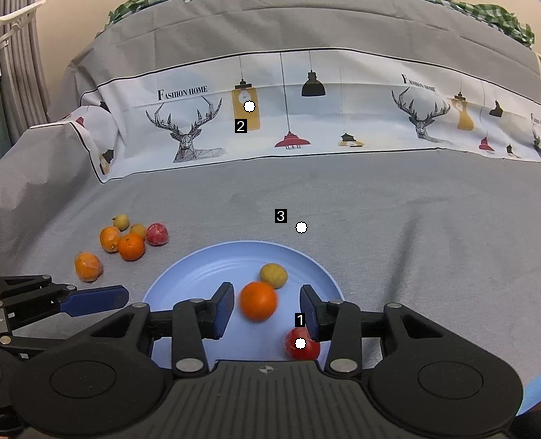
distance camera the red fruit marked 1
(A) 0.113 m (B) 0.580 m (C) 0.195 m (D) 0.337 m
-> (C)
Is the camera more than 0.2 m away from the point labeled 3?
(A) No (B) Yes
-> (B)
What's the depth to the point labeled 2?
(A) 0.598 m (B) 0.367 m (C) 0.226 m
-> (A)
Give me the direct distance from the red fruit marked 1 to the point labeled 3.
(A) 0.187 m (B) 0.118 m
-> (A)
